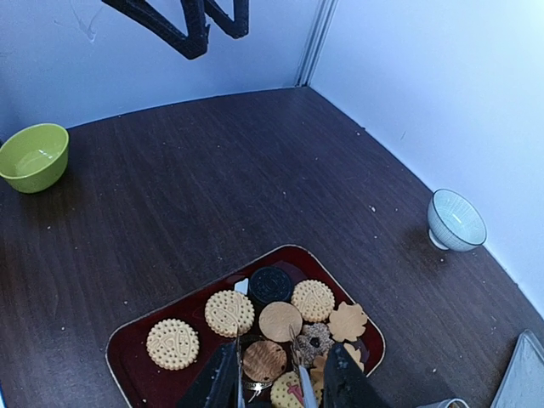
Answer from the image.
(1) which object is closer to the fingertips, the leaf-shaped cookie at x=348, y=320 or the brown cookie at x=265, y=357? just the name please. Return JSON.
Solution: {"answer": "brown cookie"}
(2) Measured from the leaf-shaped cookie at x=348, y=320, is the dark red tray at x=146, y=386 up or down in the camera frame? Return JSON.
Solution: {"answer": "down"}
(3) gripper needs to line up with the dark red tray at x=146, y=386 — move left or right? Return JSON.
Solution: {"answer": "left"}
